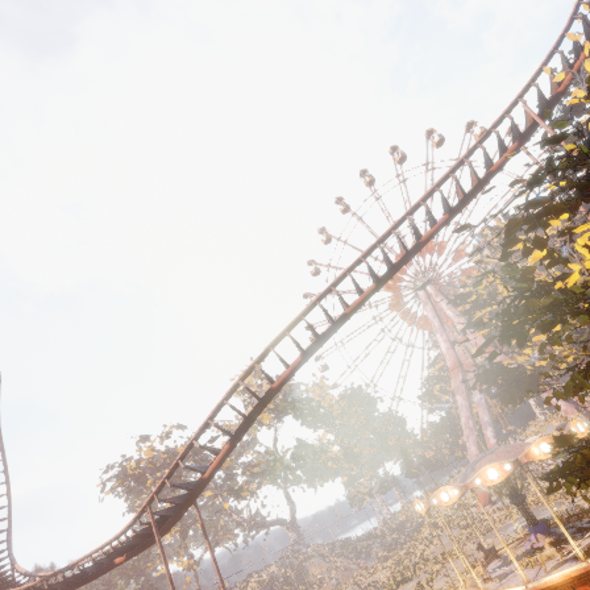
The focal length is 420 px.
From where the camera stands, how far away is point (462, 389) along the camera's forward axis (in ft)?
163

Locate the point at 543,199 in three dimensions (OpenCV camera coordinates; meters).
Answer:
(2.43, -0.90, 4.21)

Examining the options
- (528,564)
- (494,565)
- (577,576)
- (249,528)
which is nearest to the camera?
(577,576)

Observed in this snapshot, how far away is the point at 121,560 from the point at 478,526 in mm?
31149

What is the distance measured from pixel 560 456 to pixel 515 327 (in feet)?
5.42

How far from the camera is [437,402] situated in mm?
64371

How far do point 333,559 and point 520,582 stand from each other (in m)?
45.5

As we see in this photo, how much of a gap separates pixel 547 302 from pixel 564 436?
1.32m

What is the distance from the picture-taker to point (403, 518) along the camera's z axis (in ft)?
239

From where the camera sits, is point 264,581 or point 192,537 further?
point 192,537

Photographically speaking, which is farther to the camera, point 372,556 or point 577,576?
point 372,556

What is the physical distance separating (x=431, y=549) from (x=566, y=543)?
23.2 meters

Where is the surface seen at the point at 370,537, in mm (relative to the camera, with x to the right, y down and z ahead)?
(11739, 37424, 60397)

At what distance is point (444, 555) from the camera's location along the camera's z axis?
97.3 feet

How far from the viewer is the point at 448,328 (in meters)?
57.4

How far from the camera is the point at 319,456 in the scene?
212ft

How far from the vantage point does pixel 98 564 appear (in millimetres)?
19750

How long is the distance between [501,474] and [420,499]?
370 cm

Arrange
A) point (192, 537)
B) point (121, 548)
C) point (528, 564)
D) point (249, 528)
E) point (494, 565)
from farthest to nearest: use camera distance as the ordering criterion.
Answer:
point (192, 537), point (249, 528), point (121, 548), point (494, 565), point (528, 564)

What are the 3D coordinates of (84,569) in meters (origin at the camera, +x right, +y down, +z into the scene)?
(-10.03, 13.21, 18.93)

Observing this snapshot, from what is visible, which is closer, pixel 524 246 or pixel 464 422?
pixel 524 246

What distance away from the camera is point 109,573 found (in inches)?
2702

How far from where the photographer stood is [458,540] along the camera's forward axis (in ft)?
115
